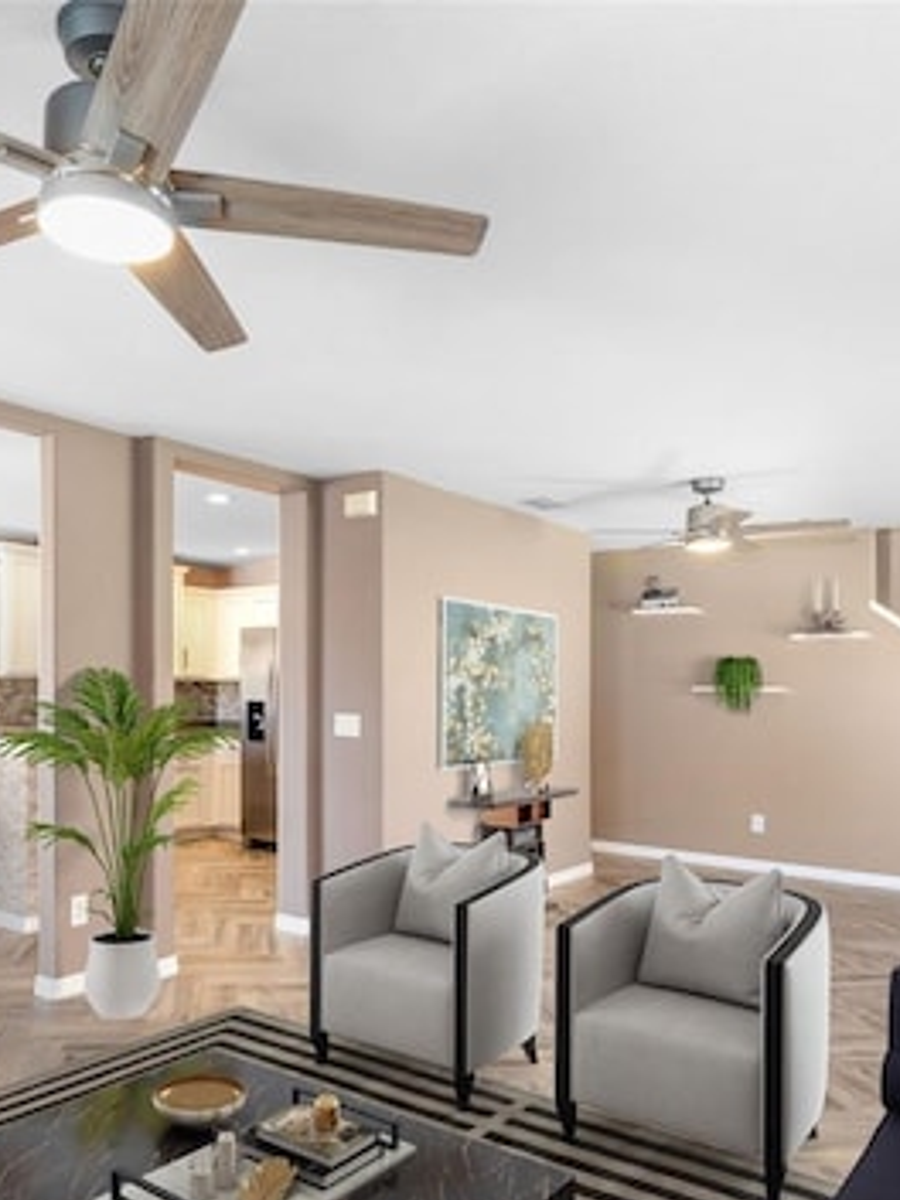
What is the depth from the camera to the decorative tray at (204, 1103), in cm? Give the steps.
Edges: (151, 1098), (247, 1098)
Real span across the view ≈ 21.7 cm
Span in the image = 247 - 151 = 96 px
Focal length ≈ 1000 px
Distance from the camera = focal length * real span / span in the image = 1000 * 21.7 / 96 = 226.0 cm
